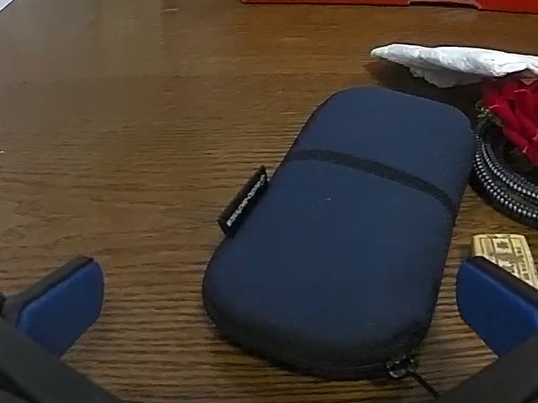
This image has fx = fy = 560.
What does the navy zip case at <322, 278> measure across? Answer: about 7.2 centimeters
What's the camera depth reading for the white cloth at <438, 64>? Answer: about 27.5 centimeters
